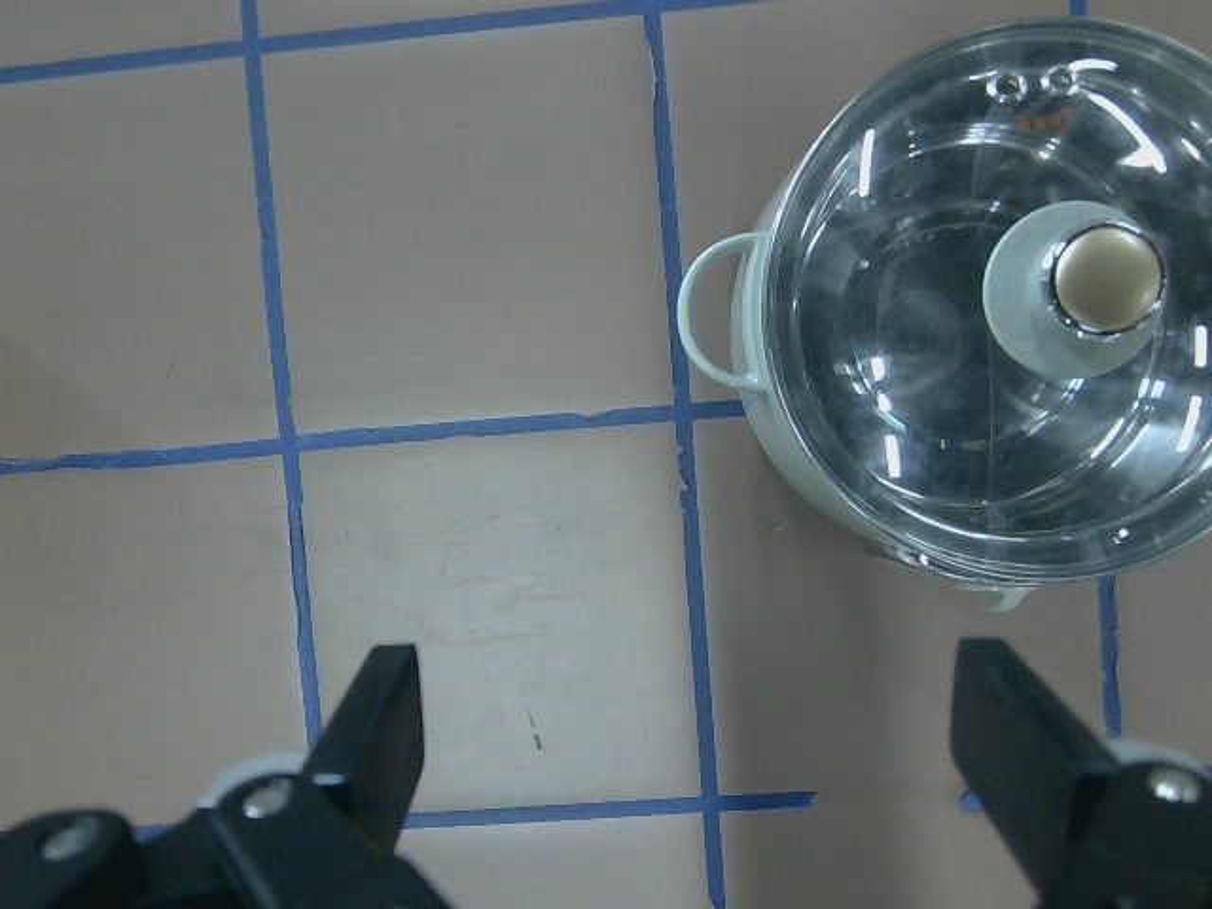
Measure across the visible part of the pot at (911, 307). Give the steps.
True span: about 22.7 cm
Opposite edges: (944, 46), (944, 574)
Span in pixels = 574 - 46 = 528 px
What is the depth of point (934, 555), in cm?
38.4
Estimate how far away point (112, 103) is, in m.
0.527
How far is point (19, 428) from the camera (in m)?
0.539
